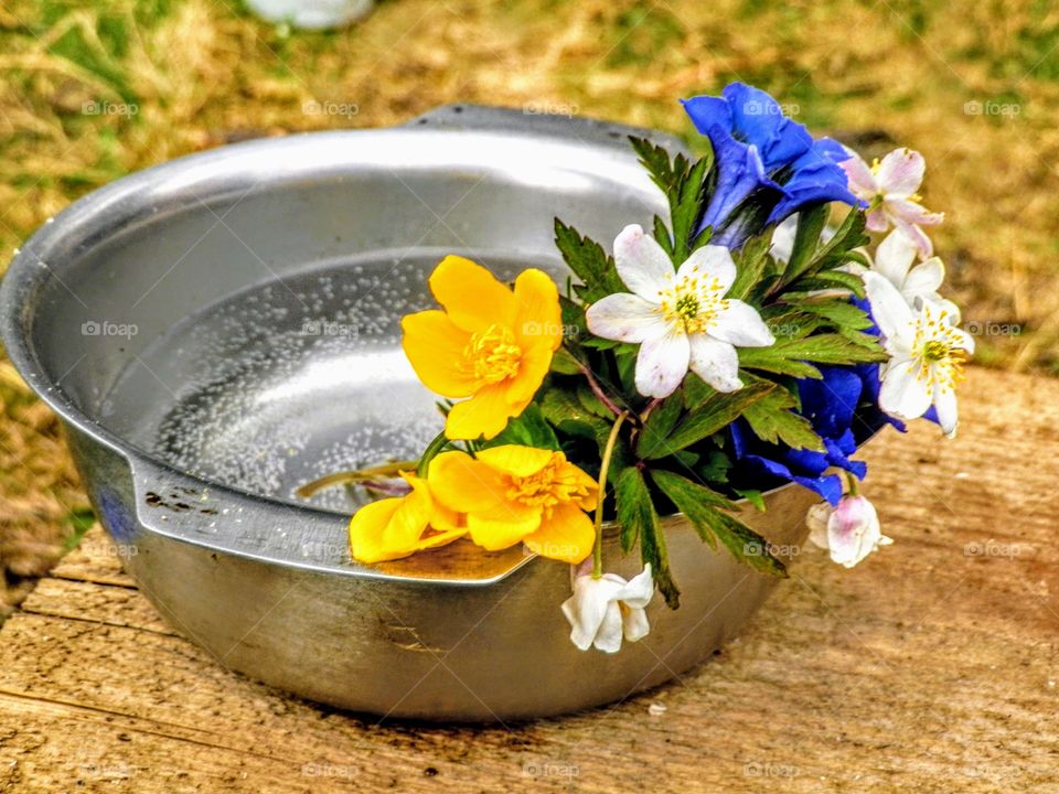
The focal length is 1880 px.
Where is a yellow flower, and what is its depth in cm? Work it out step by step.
Position in the image: (484, 344)
Endpoints: (464, 439), (491, 274)
Size in pixels = sqrt((491 - 464)^2 + (439 - 274)^2) = 167 px
Real size: about 3.8 cm
Distance = focal length * real size / size in pixels = 1880 * 3.8 / 167 = 42.8 cm
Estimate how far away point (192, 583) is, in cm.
46.5
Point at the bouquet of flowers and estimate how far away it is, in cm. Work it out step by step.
Position in the image: (681, 366)
Endpoints: (359, 560), (941, 216)
Size in pixels = sqrt((941 - 359)^2 + (560 - 216)^2) = 676 px
Real size: about 15.5 cm
Distance = focal length * real size / size in pixels = 1880 * 15.5 / 676 = 43.1 cm
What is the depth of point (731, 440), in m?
0.441
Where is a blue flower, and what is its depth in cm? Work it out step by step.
Position in the image: (761, 164)
Endpoints: (697, 96), (803, 206)
Size in pixels = sqrt((803 - 697)^2 + (206 - 96)^2) = 153 px
Real size: about 3.5 cm
Distance = focal length * real size / size in pixels = 1880 * 3.5 / 153 = 43.0 cm
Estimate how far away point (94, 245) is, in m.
0.563
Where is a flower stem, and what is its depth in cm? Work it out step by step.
Position in the image: (603, 493)
Endpoints: (592, 577), (621, 411)
Size in pixels = sqrt((621 - 592)^2 + (577 - 411)^2) = 169 px
Real size: about 3.7 cm
Distance = focal length * real size / size in pixels = 1880 * 3.7 / 169 = 41.2 cm
